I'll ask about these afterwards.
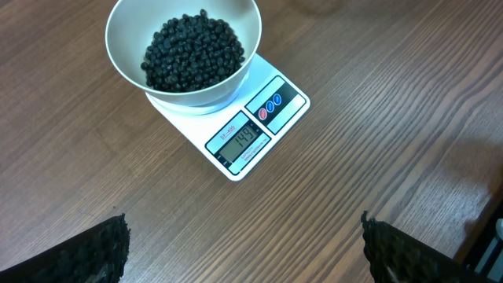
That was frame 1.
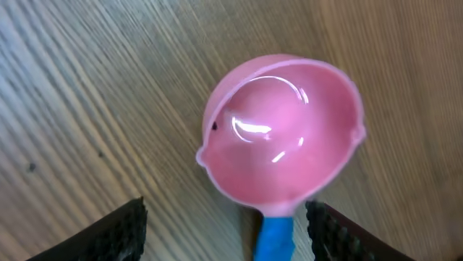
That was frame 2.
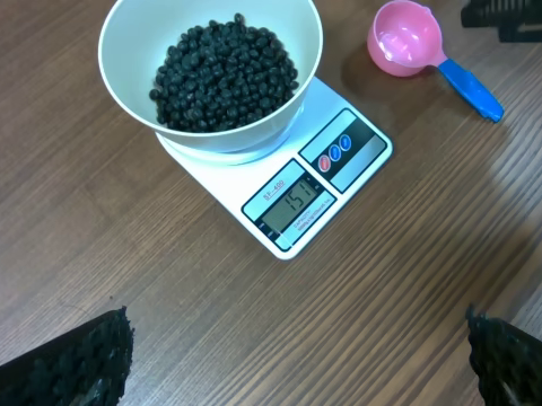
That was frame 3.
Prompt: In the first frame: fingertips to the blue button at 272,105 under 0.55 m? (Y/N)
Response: Y

